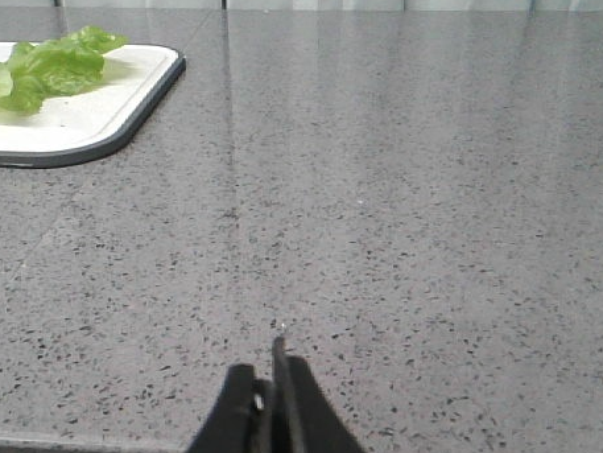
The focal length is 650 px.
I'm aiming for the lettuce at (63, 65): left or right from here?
left
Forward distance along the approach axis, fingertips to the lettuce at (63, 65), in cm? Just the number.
38
